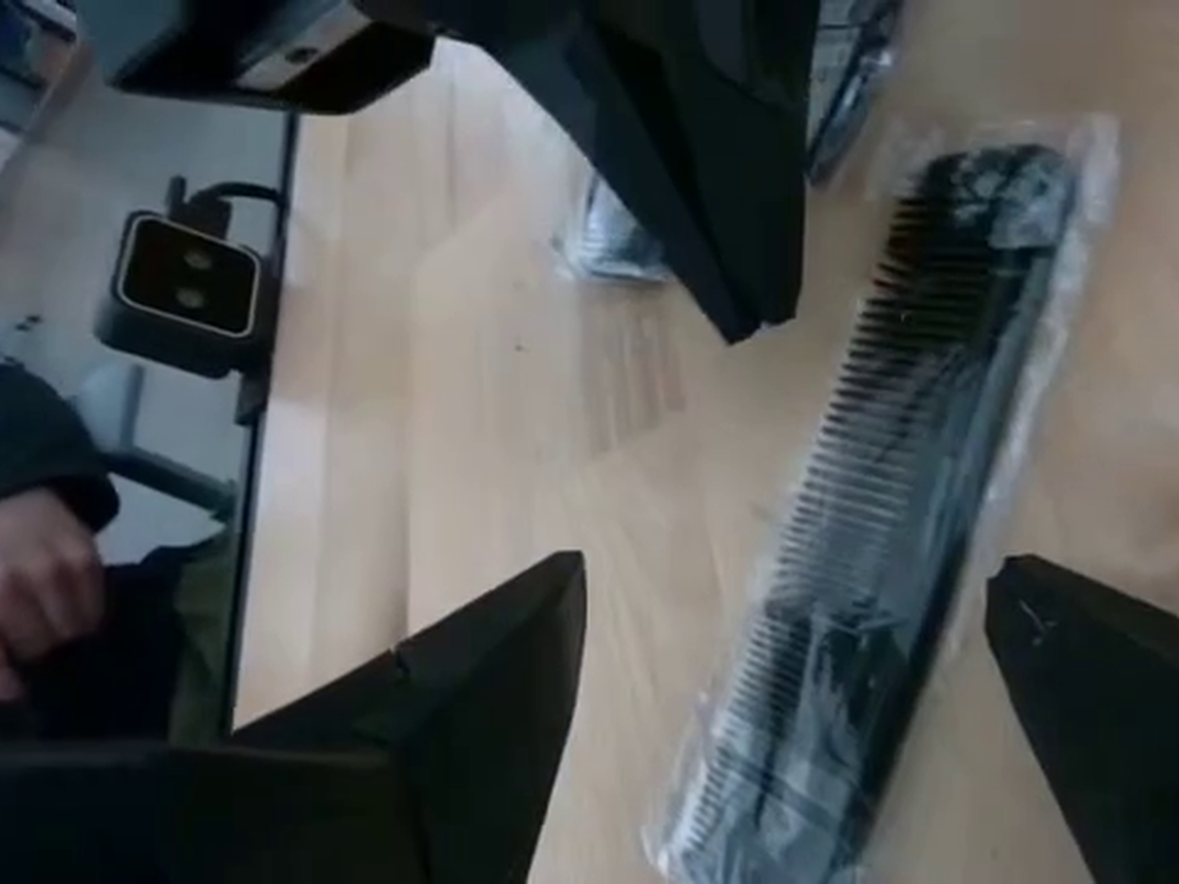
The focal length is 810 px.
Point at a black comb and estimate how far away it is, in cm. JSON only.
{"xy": [779, 801], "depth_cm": 11.3}
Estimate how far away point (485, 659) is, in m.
0.074
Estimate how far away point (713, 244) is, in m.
0.120
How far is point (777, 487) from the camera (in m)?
0.126
